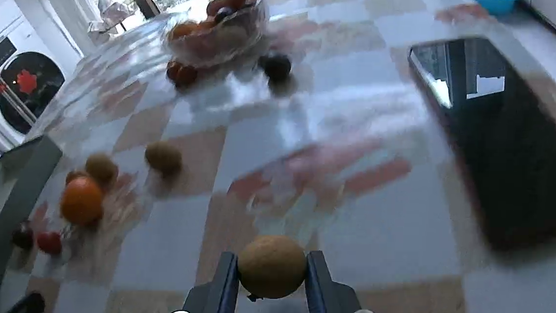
<question>Say the dark fruit near column 50, row 241 is blown leftward. Does it drift toward the edge or the middle of the image?</question>
<answer>The edge.</answer>
<question>If x were measured rightward from the left edge, which of the dark fruit near column 50, row 241 and the image centre would have the higher x, the object or the centre?</question>
<answer>The centre.</answer>
<question>Which of the brown fruit near column 273, row 263 or the phone near column 529, row 188 would a wiper moving upward from the image's bottom border reach sooner?</question>
<answer>The brown fruit.</answer>
<question>If you traced a finger across the picture starting from its right side, would it hit the small orange fruit near column 82, row 196 after the brown fruit near column 273, row 263?</question>
<answer>Yes.</answer>
<question>If the photo is rotated 180 degrees, on which side of the phone near column 529, row 188 does the brown fruit near column 273, row 263 appear, left or right?</question>
<answer>Right.</answer>
